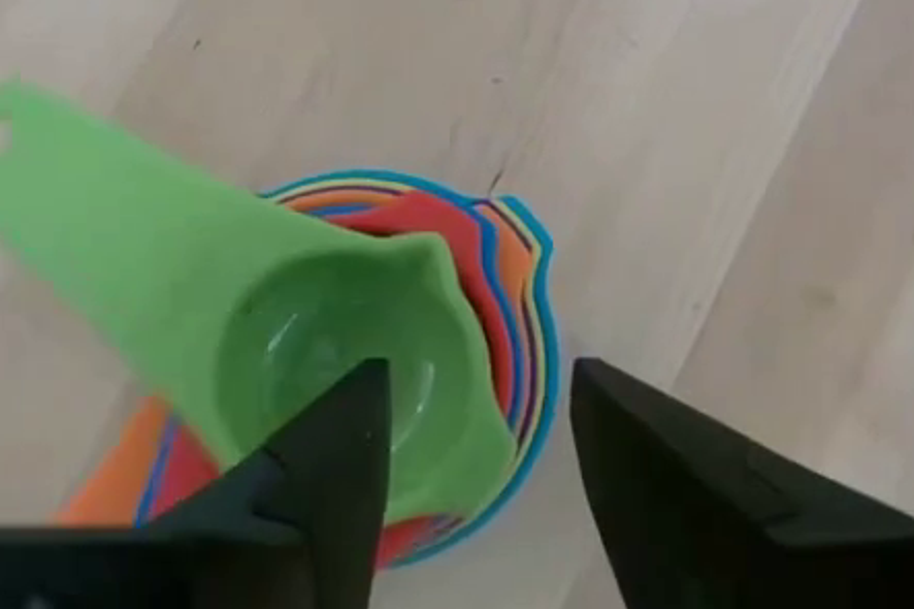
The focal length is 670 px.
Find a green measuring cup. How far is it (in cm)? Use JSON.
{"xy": [244, 298], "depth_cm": 13.1}
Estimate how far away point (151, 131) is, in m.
0.206
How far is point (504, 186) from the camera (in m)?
0.206
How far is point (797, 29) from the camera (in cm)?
21.3
